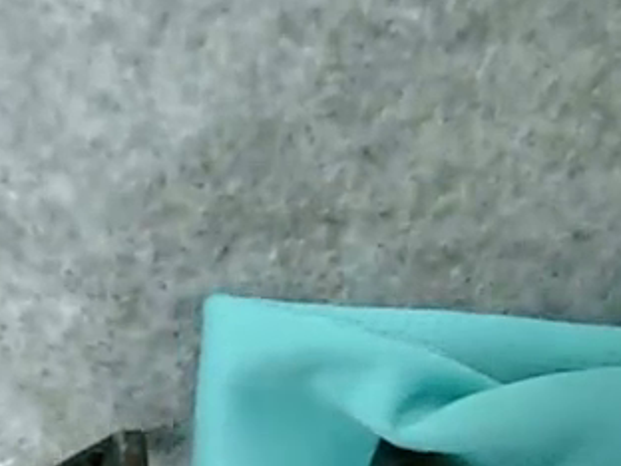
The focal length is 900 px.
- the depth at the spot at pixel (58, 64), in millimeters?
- About 109 millimeters.
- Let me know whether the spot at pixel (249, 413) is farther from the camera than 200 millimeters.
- no
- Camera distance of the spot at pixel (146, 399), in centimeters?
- I'd estimate 12.0 centimeters.
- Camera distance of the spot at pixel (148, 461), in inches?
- About 4.5 inches.
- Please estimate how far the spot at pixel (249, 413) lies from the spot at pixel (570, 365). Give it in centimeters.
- Somewhere around 4.1 centimeters.
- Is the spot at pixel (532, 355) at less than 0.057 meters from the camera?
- no
